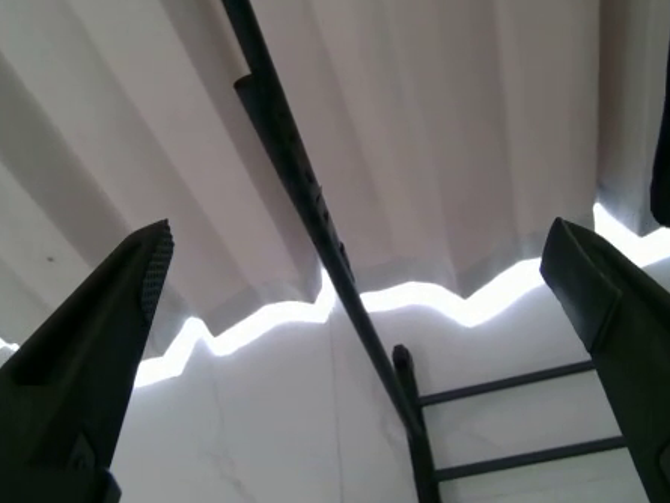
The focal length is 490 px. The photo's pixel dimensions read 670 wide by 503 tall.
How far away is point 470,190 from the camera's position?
0.95m

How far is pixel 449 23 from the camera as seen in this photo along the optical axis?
2.492ft

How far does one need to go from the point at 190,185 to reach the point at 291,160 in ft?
1.76

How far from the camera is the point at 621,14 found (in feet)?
2.54

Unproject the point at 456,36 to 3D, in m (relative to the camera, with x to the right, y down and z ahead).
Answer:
(0.192, -0.338, 0.774)

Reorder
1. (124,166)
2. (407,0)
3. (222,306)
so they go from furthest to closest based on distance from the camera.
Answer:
(222,306) → (124,166) → (407,0)

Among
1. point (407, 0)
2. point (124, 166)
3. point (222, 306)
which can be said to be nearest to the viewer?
point (407, 0)

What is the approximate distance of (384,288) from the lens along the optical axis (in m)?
1.13

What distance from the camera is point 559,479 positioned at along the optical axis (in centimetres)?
78.1

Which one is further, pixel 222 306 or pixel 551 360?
pixel 222 306

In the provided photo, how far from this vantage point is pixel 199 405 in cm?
105.7

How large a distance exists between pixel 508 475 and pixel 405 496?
0.17 meters

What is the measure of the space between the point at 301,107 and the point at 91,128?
14.45 inches

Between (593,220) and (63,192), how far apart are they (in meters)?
1.06

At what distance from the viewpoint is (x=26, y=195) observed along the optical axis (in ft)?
2.90

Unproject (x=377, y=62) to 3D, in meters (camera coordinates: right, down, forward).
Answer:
(0.068, -0.307, 0.798)

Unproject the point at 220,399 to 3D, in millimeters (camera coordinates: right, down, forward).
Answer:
(-248, 322, 1054)

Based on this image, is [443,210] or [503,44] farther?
[443,210]

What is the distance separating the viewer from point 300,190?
1.547 ft

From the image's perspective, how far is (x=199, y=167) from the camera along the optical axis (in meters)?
0.91

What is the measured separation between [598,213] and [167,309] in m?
0.96

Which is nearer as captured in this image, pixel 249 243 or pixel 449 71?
pixel 449 71

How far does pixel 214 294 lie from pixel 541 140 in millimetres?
745
